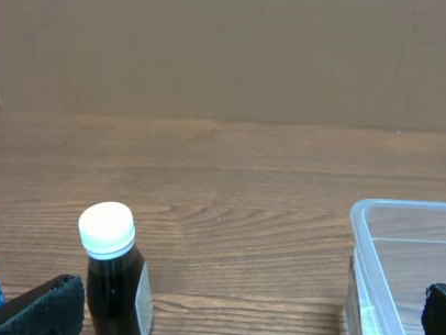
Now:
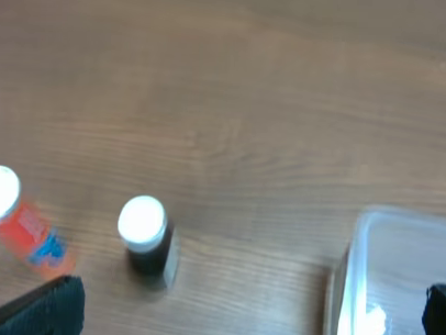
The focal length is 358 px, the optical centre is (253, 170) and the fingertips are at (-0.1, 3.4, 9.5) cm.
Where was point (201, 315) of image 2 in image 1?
out of view
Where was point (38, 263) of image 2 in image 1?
out of view
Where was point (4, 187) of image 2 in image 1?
out of view
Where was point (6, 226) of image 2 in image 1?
out of view
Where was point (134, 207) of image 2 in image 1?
[97, 209]
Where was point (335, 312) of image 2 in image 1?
out of view
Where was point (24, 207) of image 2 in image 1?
out of view
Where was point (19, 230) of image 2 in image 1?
out of view
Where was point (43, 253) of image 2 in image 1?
out of view
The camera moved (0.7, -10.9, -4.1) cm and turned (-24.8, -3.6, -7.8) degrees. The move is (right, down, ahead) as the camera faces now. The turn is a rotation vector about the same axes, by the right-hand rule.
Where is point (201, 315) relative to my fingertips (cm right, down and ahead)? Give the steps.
In image 1: out of view, so can't triangulate
Depth ≈ 31.6 cm
Right of the camera = (x - centre x) * depth / focal length = (201 - 253) * 31.6 / 358 = -4.6 cm
Down from the camera = (y - centre y) * depth / focal length = (315 - 170) * 31.6 / 358 = 12.8 cm
Offset = (right, down, depth) - fingertips = (-4.6, 12.8, 31.6) - (-0.1, 3.4, 9.5) = (-4.5, 9.4, 22.1) cm
Between the fingers? no
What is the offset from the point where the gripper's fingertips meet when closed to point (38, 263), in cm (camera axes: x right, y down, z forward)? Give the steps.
In image 1: out of view, so can't triangulate
Depth ≈ 28.5 cm
Right of the camera ≈ -17.3 cm
Down from the camera ≈ 7.5 cm
Offset = (right, down, depth) - fingertips = (-17.3, 7.5, 28.5) - (-0.1, 3.4, 9.5) = (-17.2, 4.1, 19.0) cm
Between the fingers? no
